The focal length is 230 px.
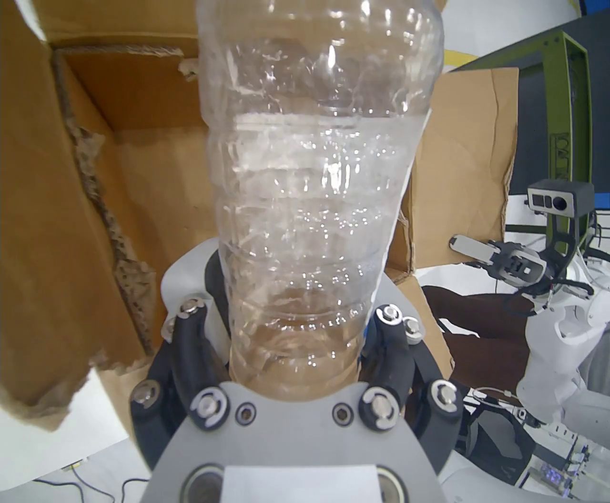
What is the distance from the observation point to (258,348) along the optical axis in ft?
0.287

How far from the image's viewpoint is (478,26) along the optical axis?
1.515 meters

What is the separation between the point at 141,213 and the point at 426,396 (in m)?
0.324

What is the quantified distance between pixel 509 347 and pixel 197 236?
95.7 cm

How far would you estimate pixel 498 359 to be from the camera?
68.7 centimetres

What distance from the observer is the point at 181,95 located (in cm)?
20.5

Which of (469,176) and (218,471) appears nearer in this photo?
(218,471)

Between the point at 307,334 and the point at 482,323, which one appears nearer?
the point at 307,334

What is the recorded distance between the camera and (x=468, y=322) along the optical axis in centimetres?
86.5

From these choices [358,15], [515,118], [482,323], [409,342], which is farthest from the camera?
[482,323]

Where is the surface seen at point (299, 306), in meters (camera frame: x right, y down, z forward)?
(0.001, 0.019, 0.081)

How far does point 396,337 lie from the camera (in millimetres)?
80

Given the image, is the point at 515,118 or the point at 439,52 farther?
the point at 515,118

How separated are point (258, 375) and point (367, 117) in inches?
3.77

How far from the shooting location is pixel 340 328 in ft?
0.277

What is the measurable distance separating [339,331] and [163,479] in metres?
0.065

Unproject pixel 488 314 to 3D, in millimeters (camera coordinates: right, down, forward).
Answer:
(705, 223, 803)

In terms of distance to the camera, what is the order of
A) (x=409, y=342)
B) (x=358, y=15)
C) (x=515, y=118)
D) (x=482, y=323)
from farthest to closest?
(x=482, y=323)
(x=515, y=118)
(x=409, y=342)
(x=358, y=15)

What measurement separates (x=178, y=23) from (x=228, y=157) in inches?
5.73

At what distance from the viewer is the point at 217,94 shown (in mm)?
64

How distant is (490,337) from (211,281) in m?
1.032

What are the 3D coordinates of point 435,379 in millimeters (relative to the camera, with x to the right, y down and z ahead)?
(43, 39, 69)

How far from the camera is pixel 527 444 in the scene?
960 millimetres
